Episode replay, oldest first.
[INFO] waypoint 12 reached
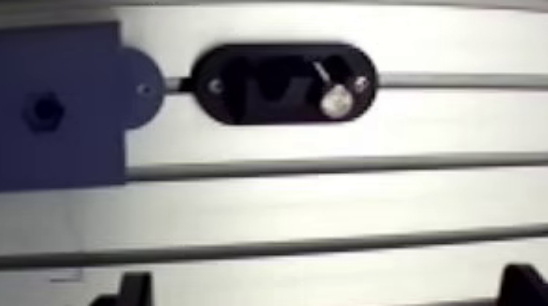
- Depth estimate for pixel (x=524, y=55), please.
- 43.0 cm
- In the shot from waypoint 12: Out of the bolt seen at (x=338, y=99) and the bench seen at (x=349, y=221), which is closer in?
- the bolt
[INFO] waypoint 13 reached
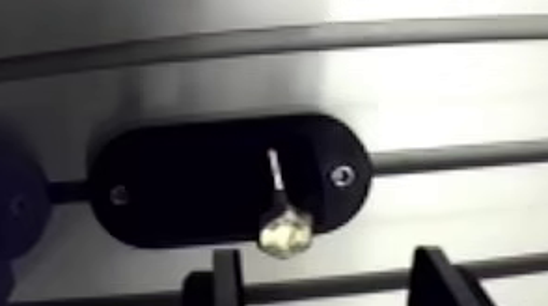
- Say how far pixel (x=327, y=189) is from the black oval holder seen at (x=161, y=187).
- 6.0 cm
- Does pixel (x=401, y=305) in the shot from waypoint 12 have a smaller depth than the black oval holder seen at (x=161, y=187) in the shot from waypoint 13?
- no
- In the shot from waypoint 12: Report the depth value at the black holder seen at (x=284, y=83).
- 38.5 cm
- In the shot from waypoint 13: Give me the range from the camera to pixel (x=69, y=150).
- 26.0 cm
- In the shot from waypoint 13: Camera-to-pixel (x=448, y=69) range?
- 26.4 cm
